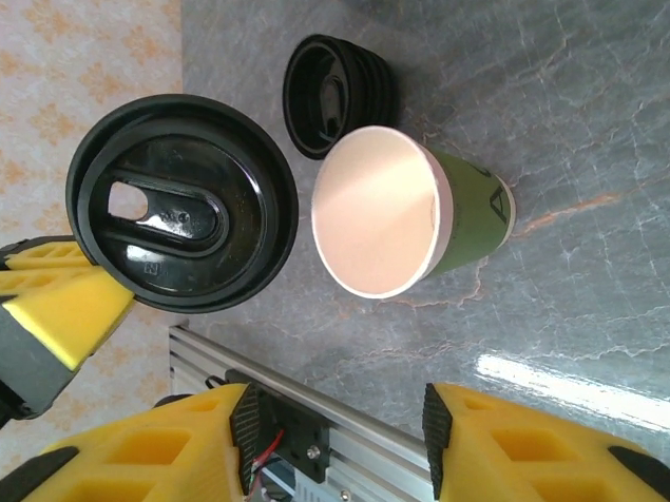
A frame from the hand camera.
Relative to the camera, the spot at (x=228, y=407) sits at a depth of 0.077 m.
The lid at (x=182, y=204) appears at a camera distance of 0.155 m.
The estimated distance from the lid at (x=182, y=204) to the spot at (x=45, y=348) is 0.075 m.
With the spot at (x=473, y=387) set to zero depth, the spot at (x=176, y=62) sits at 0.400 m.
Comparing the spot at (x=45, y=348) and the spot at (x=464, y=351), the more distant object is the spot at (x=464, y=351).
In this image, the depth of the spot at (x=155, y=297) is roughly 0.159 m.
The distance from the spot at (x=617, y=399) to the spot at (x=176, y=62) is 0.752 m.
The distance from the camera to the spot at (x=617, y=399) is 0.230 m.
